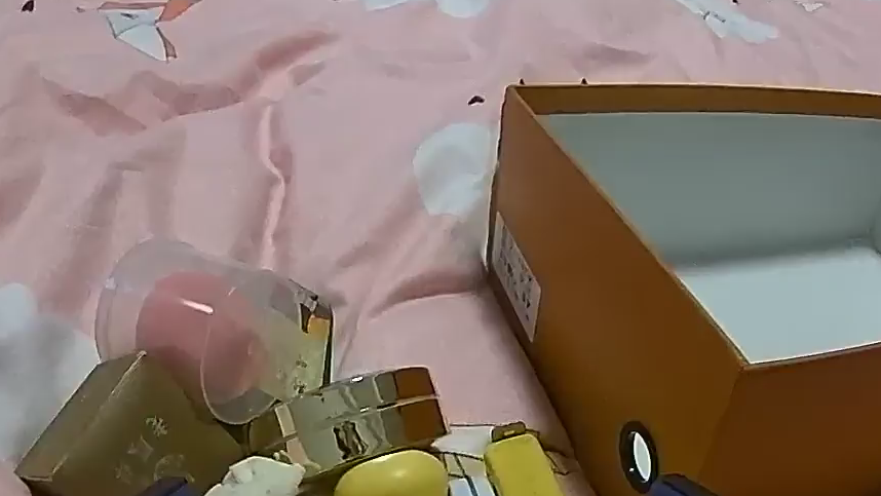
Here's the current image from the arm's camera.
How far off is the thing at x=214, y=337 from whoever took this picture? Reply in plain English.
Estimated at 271 millimeters.

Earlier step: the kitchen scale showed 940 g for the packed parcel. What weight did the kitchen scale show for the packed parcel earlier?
The scale showed 940 g for the packed parcel.

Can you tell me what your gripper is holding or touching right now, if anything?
I can't see my gripper clearly holding anything; only small dark tips show at the bottom edge of the view.

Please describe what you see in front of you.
I see an open orange box with a pale interior on a pink patterned bed cover, next to a cluster of small items including a clear plastic cup, a gold-coloured box, a shiny metallic object and some yellow objects.

